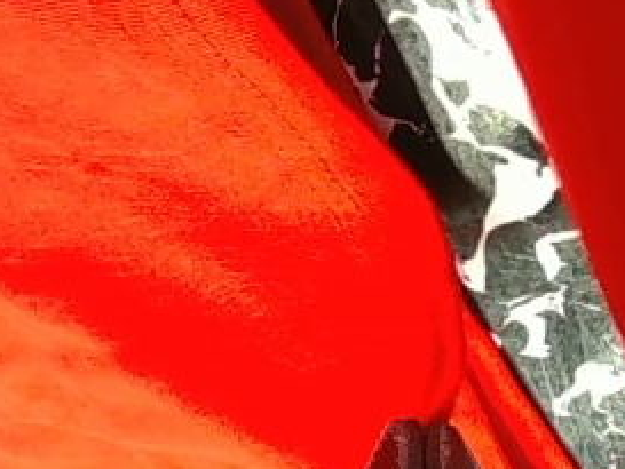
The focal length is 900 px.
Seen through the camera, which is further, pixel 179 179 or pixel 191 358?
pixel 191 358

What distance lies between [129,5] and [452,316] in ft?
0.25

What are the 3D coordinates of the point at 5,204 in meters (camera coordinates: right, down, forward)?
(-0.063, -0.006, 0.197)

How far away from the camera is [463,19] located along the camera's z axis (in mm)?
132

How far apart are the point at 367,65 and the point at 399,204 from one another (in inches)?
0.97

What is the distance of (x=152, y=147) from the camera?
0.17m

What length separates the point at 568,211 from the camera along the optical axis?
14.6cm

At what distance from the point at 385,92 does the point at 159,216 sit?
6.0 centimetres

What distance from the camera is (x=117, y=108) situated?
0.536 ft

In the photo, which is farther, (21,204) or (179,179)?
(21,204)

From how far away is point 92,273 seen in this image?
0.670 feet

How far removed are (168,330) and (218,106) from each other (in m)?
0.07

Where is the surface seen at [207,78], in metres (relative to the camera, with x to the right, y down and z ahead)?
(-0.016, -0.024, 0.148)

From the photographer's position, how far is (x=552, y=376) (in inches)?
6.84

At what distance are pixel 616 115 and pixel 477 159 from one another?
0.03m

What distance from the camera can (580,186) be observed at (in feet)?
0.46

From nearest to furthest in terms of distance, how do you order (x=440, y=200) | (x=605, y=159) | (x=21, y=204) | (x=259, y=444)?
1. (x=605, y=159)
2. (x=440, y=200)
3. (x=21, y=204)
4. (x=259, y=444)

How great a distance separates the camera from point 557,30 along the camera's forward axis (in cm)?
12.6

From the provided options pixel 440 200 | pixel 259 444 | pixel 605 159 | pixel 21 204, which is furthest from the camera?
pixel 259 444

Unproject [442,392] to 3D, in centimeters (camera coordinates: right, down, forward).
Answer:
(2.7, 3.2, 18.1)

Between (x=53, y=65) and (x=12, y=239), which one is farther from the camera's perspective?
(x=12, y=239)

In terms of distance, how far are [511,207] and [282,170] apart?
4.0 cm

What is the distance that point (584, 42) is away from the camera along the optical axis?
0.408ft
